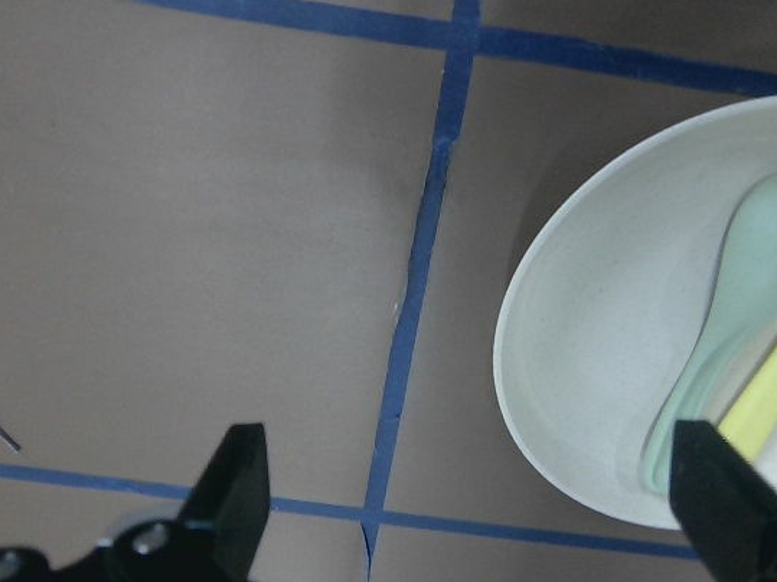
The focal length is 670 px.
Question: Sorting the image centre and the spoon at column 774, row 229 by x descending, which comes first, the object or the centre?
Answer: the object

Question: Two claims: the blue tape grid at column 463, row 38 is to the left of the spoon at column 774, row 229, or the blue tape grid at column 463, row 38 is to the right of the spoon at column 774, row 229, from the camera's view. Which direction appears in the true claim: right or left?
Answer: left

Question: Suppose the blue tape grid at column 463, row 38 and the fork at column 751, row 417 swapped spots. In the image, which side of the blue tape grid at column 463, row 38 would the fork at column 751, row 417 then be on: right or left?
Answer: left

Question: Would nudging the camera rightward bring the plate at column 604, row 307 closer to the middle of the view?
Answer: yes

